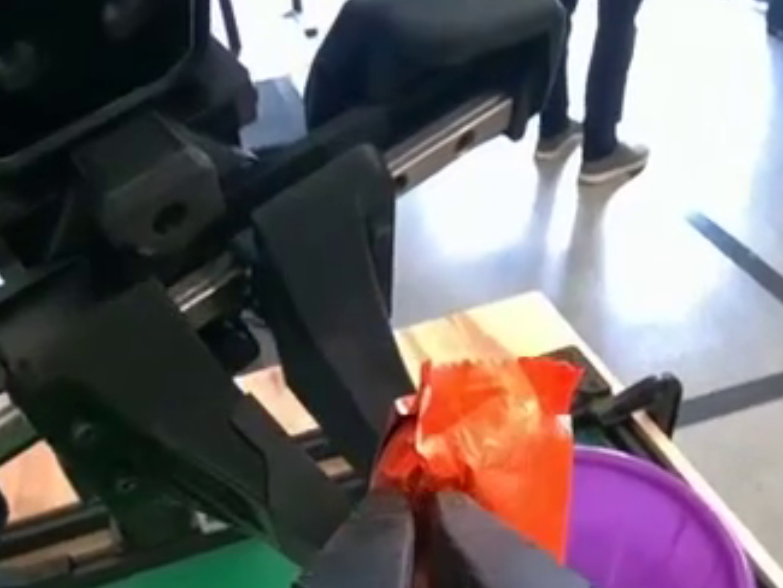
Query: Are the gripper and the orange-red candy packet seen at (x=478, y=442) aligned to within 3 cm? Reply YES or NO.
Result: YES.
